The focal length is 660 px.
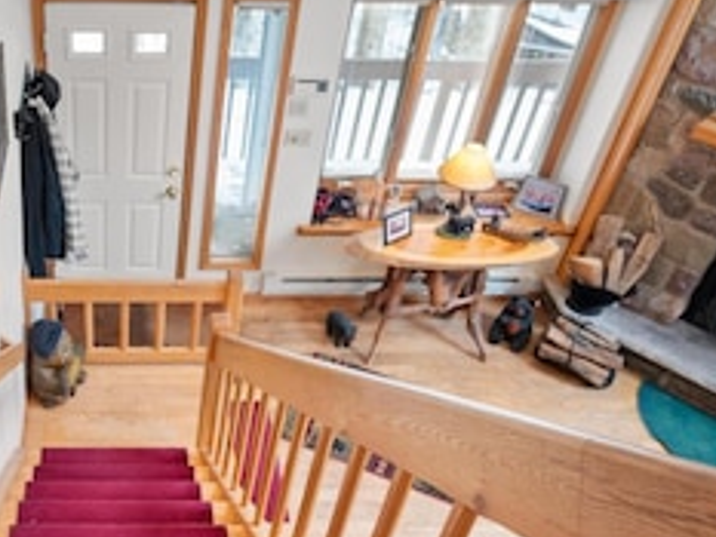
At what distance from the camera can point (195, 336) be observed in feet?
12.1

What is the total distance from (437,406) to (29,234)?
290cm

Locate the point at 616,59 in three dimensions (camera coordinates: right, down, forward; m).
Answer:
(1.31, -1.18, 4.85)

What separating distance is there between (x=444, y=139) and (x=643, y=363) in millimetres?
1771

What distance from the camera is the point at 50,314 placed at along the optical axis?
3799 millimetres

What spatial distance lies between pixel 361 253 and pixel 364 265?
0.65 m

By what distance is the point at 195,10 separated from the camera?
381cm

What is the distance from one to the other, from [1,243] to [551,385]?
327 cm

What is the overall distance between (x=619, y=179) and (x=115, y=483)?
147 inches

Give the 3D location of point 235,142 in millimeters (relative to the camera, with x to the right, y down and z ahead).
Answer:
(-839, -793, 4295)

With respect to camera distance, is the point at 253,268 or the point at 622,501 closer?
the point at 622,501

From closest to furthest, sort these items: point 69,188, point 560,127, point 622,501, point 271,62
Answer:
point 622,501 → point 69,188 → point 271,62 → point 560,127

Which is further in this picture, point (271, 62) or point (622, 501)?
point (271, 62)

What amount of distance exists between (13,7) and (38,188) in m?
0.85

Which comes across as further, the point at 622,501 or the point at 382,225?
the point at 382,225

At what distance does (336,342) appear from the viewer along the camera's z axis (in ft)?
14.1

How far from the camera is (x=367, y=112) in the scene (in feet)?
15.0

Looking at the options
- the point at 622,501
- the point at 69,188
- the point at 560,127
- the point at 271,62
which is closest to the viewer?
the point at 622,501

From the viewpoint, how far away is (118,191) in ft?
13.3

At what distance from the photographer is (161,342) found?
12.2ft

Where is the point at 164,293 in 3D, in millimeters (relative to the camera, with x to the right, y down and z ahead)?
(-1024, 124, 3337)

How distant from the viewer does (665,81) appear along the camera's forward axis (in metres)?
4.83

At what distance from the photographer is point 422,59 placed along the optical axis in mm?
4532
